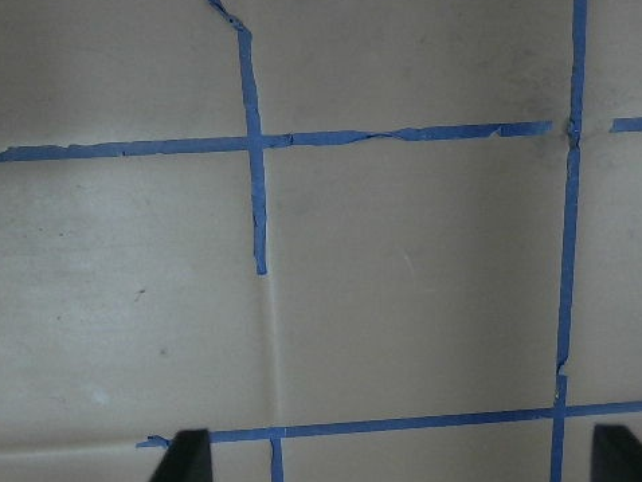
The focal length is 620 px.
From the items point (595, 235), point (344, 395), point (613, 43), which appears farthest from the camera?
point (344, 395)

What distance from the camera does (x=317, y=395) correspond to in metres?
0.510

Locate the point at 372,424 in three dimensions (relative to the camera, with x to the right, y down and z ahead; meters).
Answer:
(0.043, 0.152, 0.518)

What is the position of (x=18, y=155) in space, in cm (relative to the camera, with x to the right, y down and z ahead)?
(-21.5, -6.1, 45.1)

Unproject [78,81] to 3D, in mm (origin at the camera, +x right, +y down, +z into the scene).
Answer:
(-168, -111, 436)

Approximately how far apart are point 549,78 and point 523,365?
0.230 metres

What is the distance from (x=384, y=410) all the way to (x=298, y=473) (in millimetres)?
91

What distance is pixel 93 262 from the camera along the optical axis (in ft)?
1.558

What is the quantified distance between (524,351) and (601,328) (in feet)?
0.213

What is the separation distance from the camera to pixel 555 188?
0.462 metres

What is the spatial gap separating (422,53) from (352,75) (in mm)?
52

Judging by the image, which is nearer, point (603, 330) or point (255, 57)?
point (255, 57)

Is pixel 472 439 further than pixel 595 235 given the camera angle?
Yes

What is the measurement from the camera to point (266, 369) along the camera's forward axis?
502mm

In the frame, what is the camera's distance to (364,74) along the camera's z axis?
17.17 inches

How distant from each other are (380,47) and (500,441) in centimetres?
33.8

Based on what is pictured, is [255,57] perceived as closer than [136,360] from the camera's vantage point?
Yes

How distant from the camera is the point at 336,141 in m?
0.450

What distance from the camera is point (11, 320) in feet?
1.599

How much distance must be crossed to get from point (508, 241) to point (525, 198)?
3.6 centimetres

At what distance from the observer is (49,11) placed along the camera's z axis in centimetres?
42.3

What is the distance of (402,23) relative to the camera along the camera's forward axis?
0.426 meters

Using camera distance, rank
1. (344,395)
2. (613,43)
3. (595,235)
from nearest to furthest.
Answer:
(613,43) → (595,235) → (344,395)
